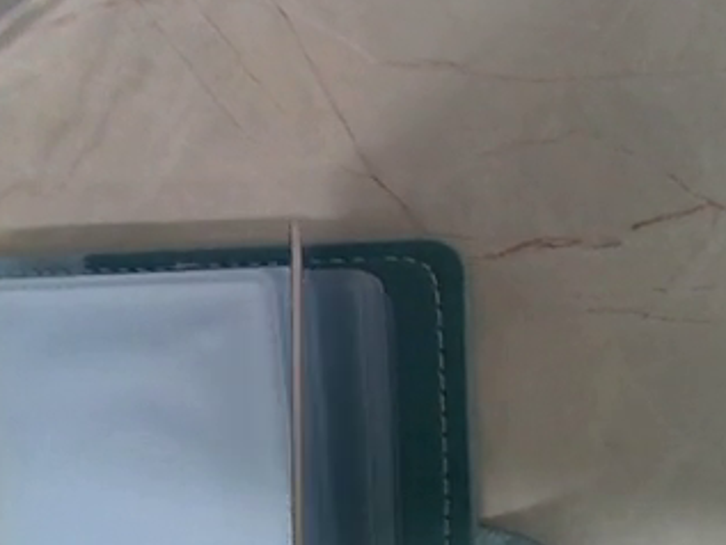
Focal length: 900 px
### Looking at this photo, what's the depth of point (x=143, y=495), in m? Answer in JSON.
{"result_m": 0.138}

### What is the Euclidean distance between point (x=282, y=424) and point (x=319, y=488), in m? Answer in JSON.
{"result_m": 0.011}

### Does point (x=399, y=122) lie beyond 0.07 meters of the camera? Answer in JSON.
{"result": true}

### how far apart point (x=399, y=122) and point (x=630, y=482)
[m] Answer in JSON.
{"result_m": 0.059}

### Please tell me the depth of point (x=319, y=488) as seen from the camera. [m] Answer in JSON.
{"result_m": 0.133}

